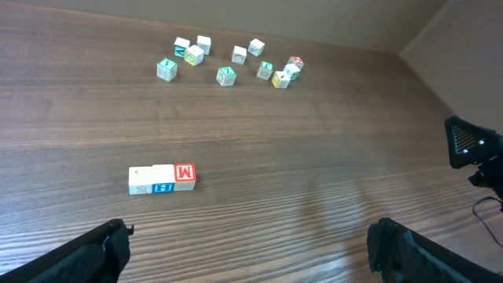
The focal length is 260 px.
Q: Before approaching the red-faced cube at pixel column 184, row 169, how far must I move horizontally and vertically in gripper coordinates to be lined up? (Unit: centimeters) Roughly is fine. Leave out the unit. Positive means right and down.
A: -10, 13
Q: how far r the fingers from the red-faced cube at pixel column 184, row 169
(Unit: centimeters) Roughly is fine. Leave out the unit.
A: 30
